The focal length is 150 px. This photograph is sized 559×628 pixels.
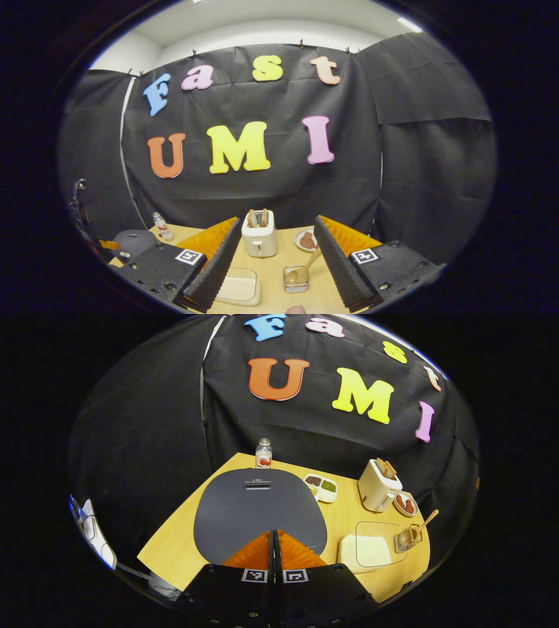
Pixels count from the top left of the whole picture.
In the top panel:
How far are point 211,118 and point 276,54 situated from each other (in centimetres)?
72.5

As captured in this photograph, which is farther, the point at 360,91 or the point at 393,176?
the point at 360,91

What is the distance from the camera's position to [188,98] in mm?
783

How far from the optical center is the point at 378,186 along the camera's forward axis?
848 millimetres

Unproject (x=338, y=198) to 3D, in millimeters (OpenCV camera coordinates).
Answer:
(371, 292, 846)

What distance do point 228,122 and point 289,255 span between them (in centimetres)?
85.5

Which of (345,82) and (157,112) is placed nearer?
(157,112)

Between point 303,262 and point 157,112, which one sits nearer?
point 303,262

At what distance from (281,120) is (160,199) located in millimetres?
1020

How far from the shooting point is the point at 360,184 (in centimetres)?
85.5

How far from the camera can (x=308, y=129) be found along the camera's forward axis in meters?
0.844

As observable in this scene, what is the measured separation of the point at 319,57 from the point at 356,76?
32.8 cm

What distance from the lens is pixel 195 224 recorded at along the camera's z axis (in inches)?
30.04

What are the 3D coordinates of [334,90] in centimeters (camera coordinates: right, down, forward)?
(37.3, -52.2, 86.4)

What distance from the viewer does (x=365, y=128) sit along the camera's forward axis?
852mm

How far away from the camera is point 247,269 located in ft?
1.321

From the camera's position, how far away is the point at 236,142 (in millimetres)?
824

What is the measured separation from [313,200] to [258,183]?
0.352 meters

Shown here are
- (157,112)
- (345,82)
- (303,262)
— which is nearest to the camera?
(303,262)

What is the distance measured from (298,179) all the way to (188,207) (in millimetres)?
726

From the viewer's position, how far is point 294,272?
12.20 inches

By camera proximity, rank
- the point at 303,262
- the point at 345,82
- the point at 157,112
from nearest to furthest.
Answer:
the point at 303,262
the point at 157,112
the point at 345,82

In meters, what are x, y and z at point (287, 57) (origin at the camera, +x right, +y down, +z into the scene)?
(0.070, -0.849, 0.863)
